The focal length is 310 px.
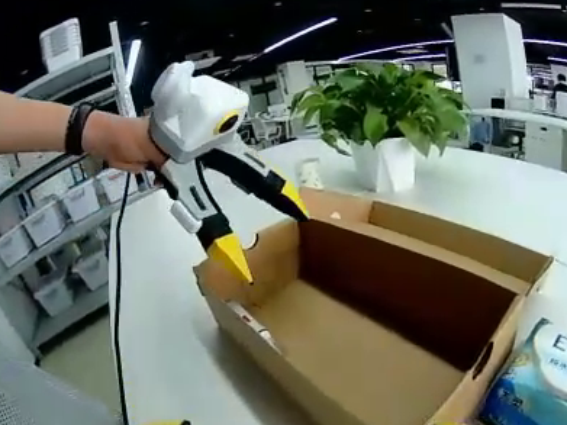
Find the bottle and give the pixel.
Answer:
[255, 327]

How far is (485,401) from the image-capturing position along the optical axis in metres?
0.162

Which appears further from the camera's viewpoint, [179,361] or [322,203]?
[322,203]

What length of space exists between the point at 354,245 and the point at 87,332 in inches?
88.02

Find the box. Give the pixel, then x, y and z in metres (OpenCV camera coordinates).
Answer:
(374, 344), at (0.089, 0.126, 0.267)

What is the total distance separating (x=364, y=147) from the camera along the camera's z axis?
0.652 meters

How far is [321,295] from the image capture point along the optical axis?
363 millimetres

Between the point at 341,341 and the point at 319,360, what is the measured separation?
1.25 inches

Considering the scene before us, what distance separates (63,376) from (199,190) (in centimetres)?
200.6

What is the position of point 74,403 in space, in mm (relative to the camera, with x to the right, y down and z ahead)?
(-221, 175, 212)

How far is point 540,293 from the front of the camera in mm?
265

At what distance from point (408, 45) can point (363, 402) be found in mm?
6365

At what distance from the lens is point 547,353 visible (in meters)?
0.137

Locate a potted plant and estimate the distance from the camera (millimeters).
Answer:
[382,105], 577 millimeters

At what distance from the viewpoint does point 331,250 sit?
0.356 meters

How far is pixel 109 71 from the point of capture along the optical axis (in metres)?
2.028

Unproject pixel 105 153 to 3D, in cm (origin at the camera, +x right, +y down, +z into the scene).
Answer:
(-18.9, -7.4, 28.6)

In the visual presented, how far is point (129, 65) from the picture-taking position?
12.912ft

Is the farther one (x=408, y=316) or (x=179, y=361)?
(x=179, y=361)

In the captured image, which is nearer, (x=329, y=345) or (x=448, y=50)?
(x=329, y=345)
